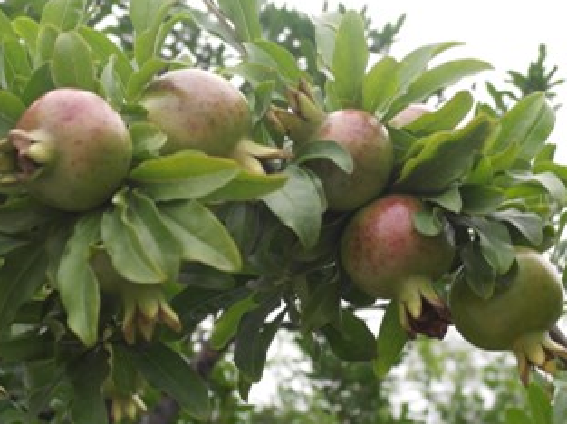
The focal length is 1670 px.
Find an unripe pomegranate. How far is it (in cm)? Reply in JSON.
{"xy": [203, 116], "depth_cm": 86.5}
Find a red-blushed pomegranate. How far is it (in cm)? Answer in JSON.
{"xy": [399, 261], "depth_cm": 87.4}
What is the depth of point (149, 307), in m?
0.855
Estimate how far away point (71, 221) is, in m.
0.850
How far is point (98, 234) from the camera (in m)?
0.825
